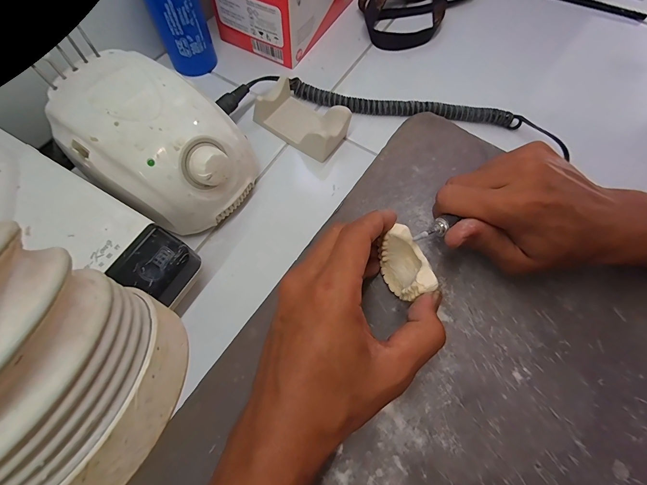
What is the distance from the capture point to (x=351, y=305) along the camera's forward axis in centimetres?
16.4

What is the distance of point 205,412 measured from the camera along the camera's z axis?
214mm

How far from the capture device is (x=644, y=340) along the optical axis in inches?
9.58

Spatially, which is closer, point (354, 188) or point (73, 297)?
point (73, 297)

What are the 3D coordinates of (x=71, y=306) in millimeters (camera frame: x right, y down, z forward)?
(-57, 15, 69)

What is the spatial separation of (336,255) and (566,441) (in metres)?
0.21

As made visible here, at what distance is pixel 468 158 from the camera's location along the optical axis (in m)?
0.31

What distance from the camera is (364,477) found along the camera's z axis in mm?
202

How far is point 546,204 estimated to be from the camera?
0.667ft

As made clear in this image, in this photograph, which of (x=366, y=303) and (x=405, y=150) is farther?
(x=405, y=150)

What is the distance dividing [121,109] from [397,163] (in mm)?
233

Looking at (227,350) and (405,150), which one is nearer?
(227,350)

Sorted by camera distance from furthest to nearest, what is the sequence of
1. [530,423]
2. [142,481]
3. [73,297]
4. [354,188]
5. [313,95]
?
[313,95] > [354,188] > [530,423] > [142,481] > [73,297]

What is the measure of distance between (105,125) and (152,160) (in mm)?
38

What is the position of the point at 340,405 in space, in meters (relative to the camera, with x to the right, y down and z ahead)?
(0.009, 0.088, 0.164)

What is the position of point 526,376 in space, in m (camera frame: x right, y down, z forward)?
(0.154, 0.102, 0.230)

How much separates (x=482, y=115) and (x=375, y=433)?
0.32 meters

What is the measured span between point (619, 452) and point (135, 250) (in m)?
0.35

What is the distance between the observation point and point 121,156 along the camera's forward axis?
0.21 metres

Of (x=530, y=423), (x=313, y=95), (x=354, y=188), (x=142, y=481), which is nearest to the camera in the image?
(x=142, y=481)

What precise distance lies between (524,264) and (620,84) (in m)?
0.46

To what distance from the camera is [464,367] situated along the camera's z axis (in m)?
0.23

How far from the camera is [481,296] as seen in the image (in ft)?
0.83
